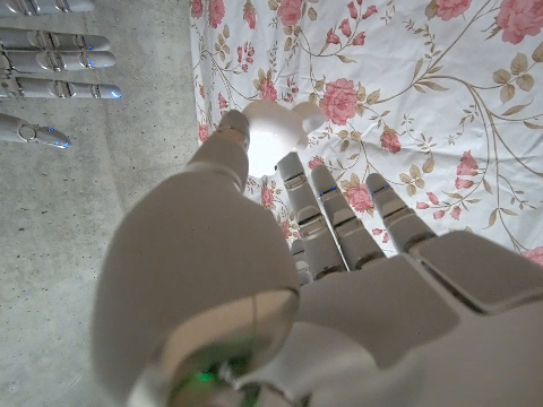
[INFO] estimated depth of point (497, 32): 30 centimetres
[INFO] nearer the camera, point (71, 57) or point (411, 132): point (71, 57)
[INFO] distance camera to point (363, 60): 43 centimetres
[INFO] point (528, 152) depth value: 31 centimetres
